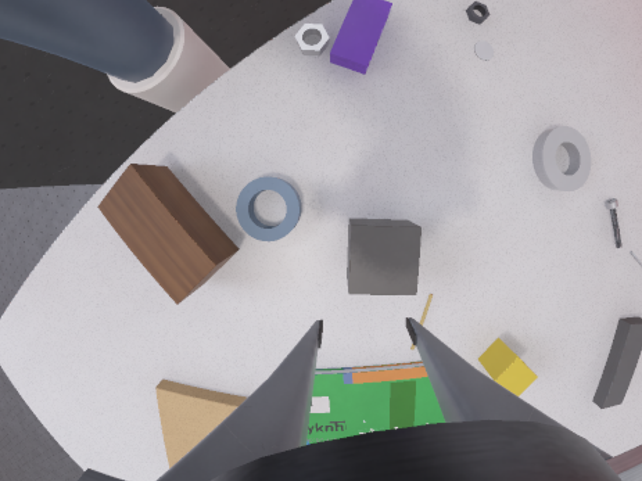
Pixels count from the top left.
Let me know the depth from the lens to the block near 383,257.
249 mm.
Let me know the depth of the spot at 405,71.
274 mm.
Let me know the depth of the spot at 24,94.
398 mm.
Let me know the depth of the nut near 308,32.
266 mm.
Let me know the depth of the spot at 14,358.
351 mm.
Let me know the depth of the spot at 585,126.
270 mm.
